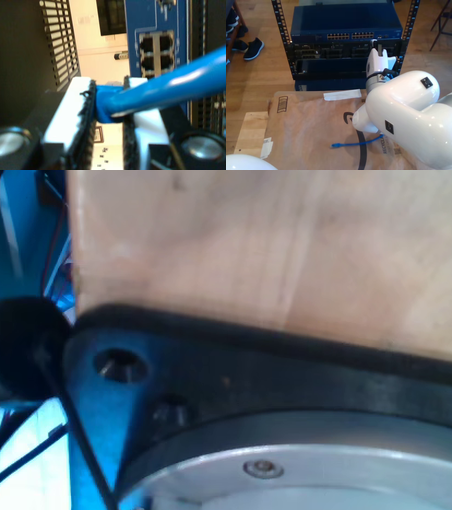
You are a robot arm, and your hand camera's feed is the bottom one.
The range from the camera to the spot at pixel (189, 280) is 12 centimeters.
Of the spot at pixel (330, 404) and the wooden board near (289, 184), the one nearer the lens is the wooden board near (289, 184).
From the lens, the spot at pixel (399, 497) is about 14 centimeters away.
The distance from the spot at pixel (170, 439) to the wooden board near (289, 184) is 7 centimeters.
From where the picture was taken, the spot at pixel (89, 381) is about 13 centimeters away.
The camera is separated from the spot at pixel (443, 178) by 10 centimeters.
